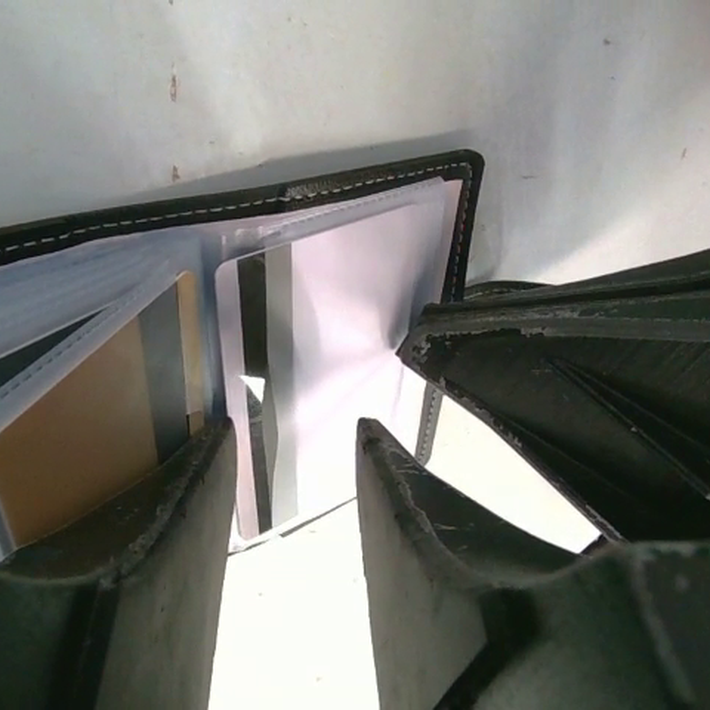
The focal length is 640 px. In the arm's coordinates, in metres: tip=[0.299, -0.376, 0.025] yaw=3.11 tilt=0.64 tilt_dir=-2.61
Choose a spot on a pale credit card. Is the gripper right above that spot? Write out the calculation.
Pale credit card: pixel (340, 318)
Where the gripper would land: (280, 422)
Offset right in the picture ≈ 0.018 m
Offset up in the picture ≈ 0.022 m
Picture right, in the arm's axes = (cos(yaw), sin(yaw)) = (cos(3.11), sin(3.11)) = (-1.000, 0.032)
Picture up, in the arm's axes = (-sin(yaw), cos(yaw)) = (-0.032, -1.000)
Move = offset right × picture right + offset up × picture up = 0.018 × (-1.000, 0.032) + 0.022 × (-0.032, -1.000) = (-0.019, -0.021) m
New position = tip + move = (0.299, -0.376) + (-0.019, -0.021) = (0.280, -0.397) m
Distance to move = √((-0.019)² + (-0.021)²) = 0.028 m
Lined up (within 0.02 m)? 0.028 ≥ 0.02, so no
